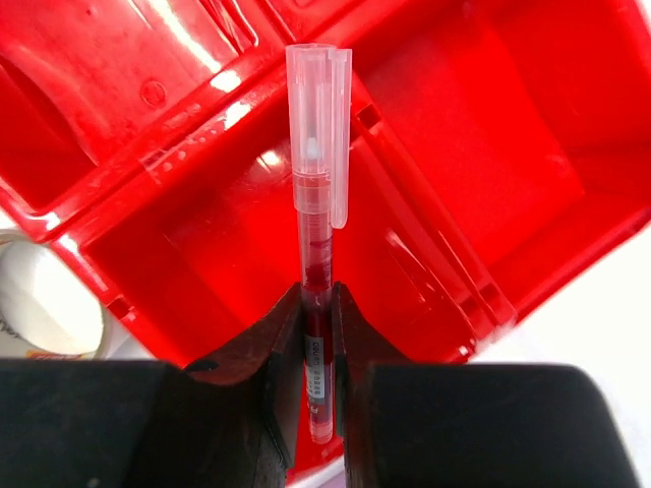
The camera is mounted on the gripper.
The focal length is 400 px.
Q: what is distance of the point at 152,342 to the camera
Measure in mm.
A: approximately 156 mm
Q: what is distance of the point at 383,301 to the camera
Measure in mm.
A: approximately 245 mm
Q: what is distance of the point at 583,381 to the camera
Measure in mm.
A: approximately 33 mm
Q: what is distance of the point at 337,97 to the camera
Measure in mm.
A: approximately 90 mm
